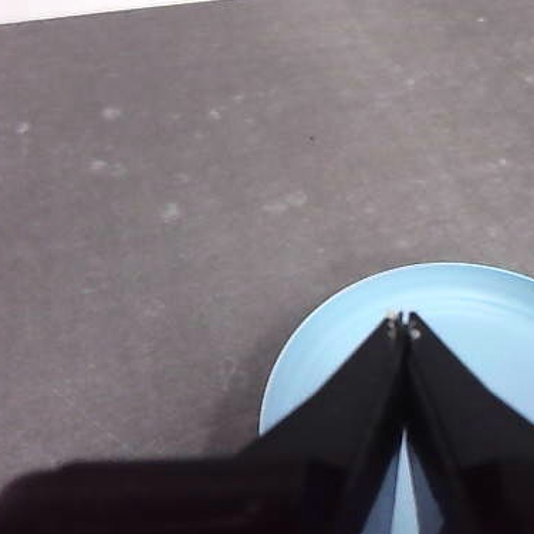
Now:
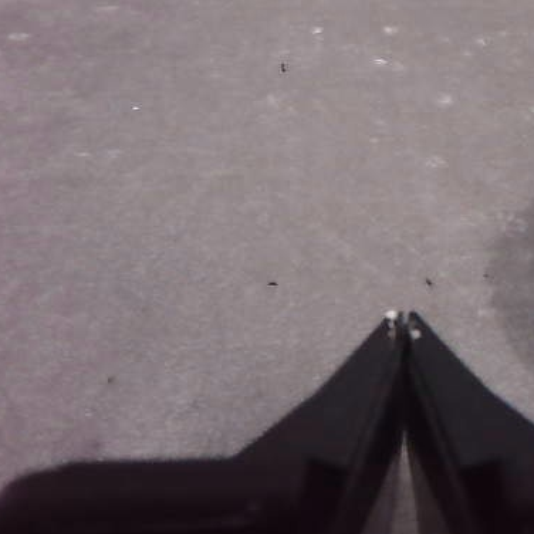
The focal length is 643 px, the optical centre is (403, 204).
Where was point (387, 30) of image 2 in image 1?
[107, 114]
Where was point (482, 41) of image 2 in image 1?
[215, 114]
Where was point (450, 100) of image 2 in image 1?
[177, 210]
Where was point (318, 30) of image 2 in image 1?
[25, 128]
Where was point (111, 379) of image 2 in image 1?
out of view
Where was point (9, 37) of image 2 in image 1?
out of view
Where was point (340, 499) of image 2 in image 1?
on the gripper
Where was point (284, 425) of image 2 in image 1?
on the gripper
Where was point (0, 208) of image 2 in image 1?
out of view
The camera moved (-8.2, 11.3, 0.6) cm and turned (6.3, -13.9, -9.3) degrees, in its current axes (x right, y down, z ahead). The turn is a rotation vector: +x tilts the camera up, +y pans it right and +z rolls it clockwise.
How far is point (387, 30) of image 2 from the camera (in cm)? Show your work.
Match in image 1: (107, 114)
Lens distortion: small
With the camera's turn undone = (107, 114) rotated by (-6.3, 13.9, 9.3) degrees = (293, 159)
Parallax in y = 159 - 30 = 129 px
Pixels from centre = 159 - 204 = -45 px
Depth = (focal length * move down - pixels from centre * move ahead) / parallax = (643 * 11.3 - (-45) * 0.6) / 129 = (7265.9 - (-27)) / 129 = 7292.9 / 129 = 56.5 cm
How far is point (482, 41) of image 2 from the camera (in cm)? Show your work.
Match in image 1: (215, 114)
Lens distortion: small
With the camera's turn undone = (215, 114) rotated by (-6.3, 13.9, 9.3) degrees = (387, 172)
Parallax in y = 172 - 41 = 131 px
Pixels from centre = 172 - 204 = -32 px
Depth = (focal length * move down - pixels from centre * move ahead) / parallax = (643 * 11.3 - (-32) * 0.6) / 131 = (7265.9 - (-19.2)) / 131 = 7285.1 / 131 = 55.6 cm
